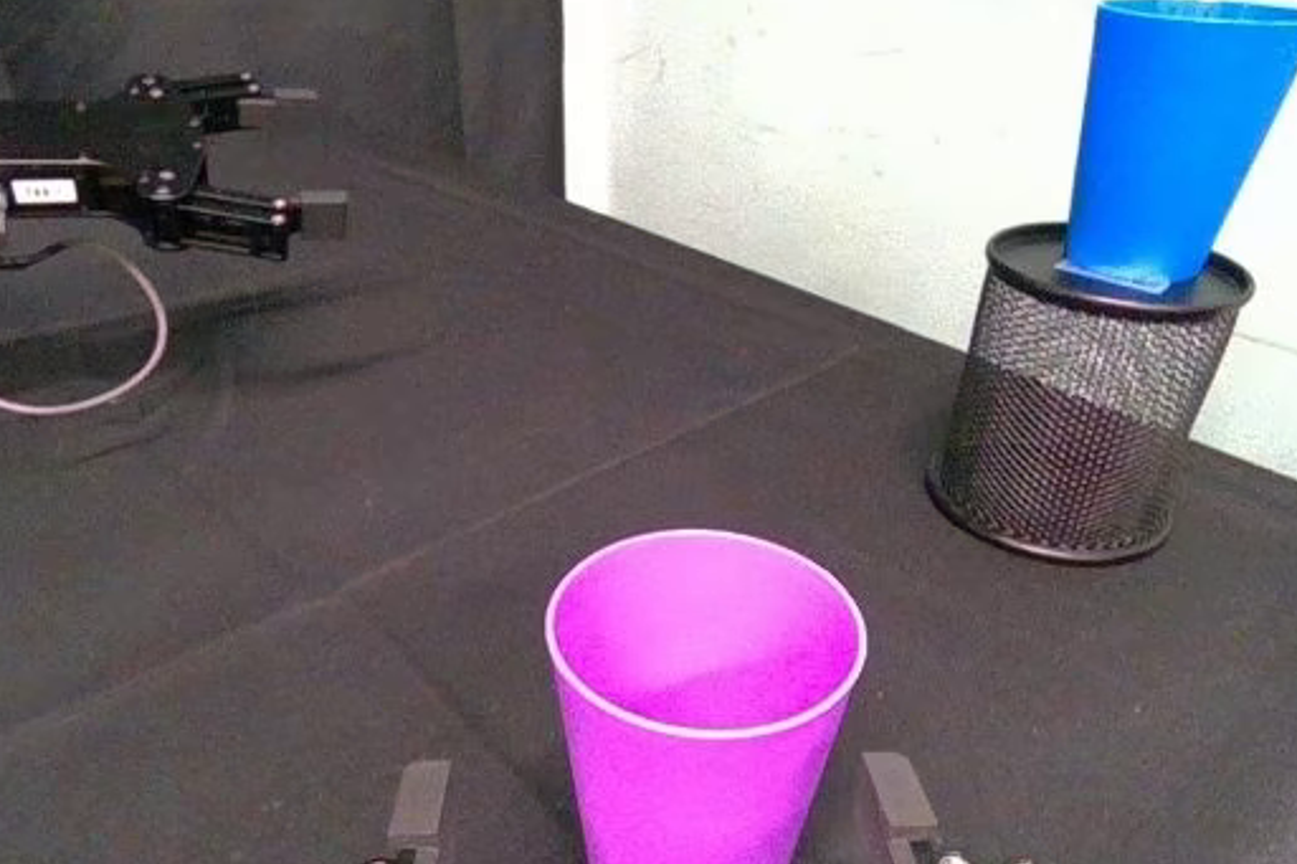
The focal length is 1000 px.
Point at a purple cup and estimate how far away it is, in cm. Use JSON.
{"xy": [705, 647], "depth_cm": 23.8}
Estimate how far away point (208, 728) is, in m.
0.28
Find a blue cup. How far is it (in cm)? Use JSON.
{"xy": [1189, 77], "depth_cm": 29.4}
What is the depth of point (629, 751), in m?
0.18
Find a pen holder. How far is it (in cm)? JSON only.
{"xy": [1088, 373], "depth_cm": 32.2}
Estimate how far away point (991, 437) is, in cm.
35.6
